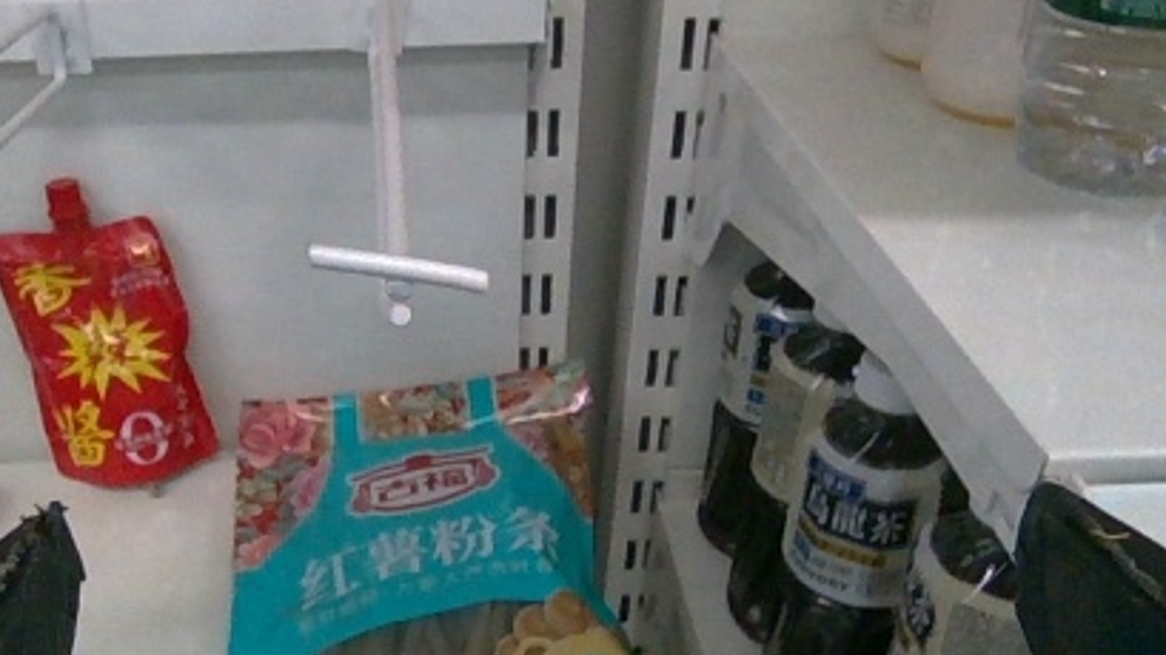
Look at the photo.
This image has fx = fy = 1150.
(1) I'm about to grab the red packet @ x=89, y=289. How wide is it?
Solution: Approximately 0.087 m.
(2) Checking: how far is the red packet @ x=89, y=289 from my camera right now?
Solution: Approximately 0.602 m.
